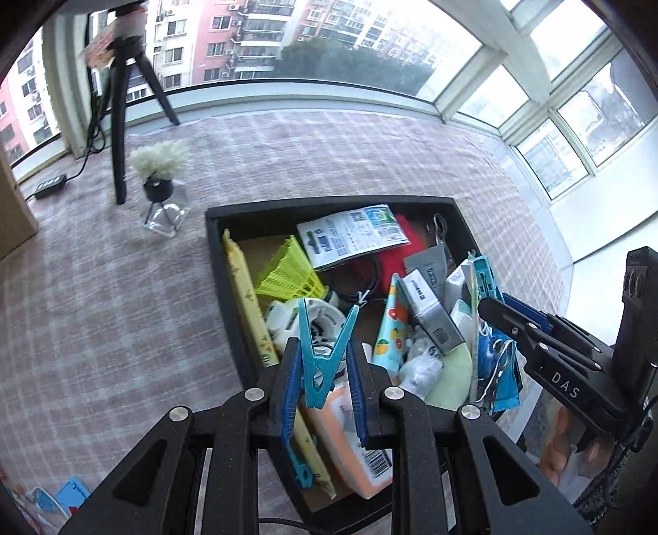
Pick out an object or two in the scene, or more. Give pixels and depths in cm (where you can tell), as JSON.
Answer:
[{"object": "turquoise plastic clothespin", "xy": [323, 354]}, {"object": "crammed black rectangular storage box", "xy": [213, 231], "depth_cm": 19.8}]

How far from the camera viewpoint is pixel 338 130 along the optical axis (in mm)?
383

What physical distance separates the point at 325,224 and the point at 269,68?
1.099 feet

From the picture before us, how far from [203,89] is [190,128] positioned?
0.091 m

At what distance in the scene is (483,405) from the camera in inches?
9.54

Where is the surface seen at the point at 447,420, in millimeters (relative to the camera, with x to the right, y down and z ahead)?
(39, 46, 65)

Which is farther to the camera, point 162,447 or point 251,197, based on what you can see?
point 251,197

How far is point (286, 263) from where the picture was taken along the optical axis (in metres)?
0.204

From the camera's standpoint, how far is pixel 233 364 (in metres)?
0.208

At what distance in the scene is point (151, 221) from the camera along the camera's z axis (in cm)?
21.5

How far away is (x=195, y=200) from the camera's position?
9.78 inches

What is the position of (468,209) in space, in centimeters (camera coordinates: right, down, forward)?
(29.6, -14.4, 44.7)

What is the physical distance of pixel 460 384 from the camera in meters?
0.199

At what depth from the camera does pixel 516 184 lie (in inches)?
27.86

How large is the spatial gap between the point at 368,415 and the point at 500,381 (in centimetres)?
29.5

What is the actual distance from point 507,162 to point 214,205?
1105mm

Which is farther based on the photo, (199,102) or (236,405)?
(199,102)

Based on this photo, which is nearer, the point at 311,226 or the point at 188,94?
the point at 311,226
